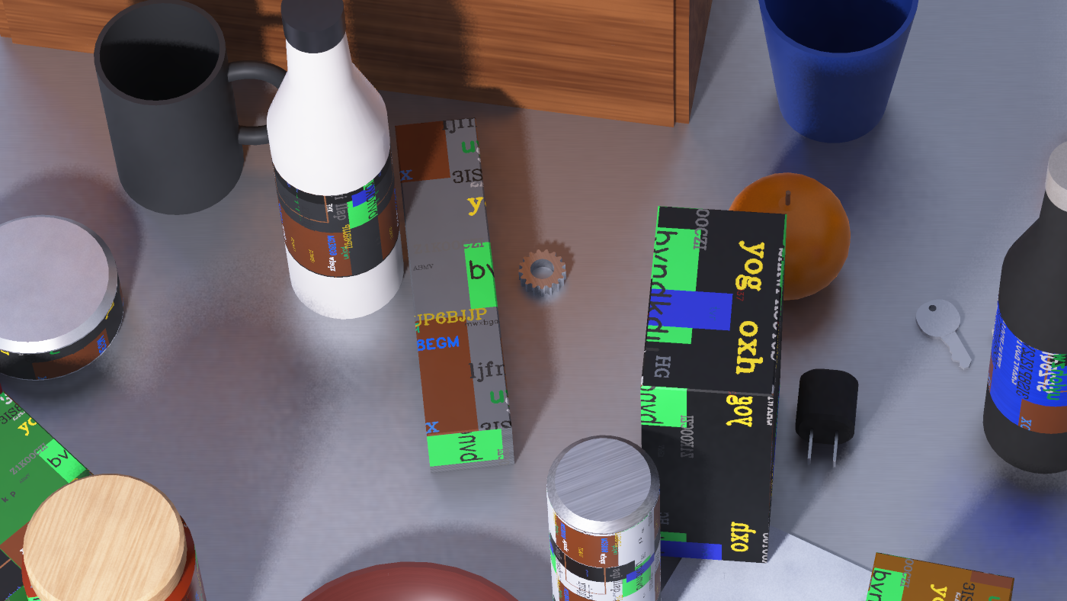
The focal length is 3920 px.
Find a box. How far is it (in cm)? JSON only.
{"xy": [714, 378], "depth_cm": 182.7}
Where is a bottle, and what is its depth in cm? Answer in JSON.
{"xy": [333, 169], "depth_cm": 193.0}
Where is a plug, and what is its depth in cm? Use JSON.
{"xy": [826, 408], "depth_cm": 197.5}
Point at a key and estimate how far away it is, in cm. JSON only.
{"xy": [943, 328], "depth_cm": 202.8}
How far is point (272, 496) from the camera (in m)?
1.990
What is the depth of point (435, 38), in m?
2.075
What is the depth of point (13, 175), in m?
2.102
